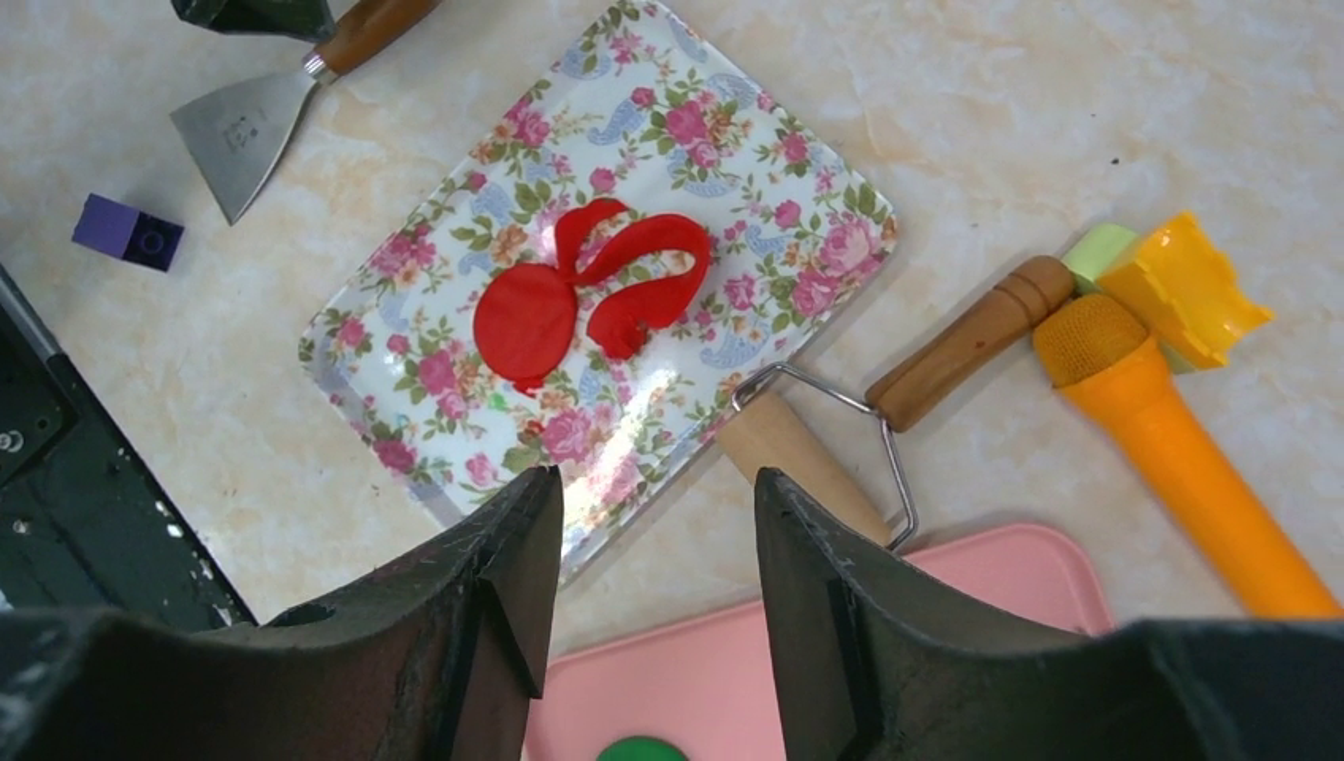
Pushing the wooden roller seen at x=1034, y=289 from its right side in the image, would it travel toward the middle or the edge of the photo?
the middle
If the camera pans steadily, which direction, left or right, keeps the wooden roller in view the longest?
right
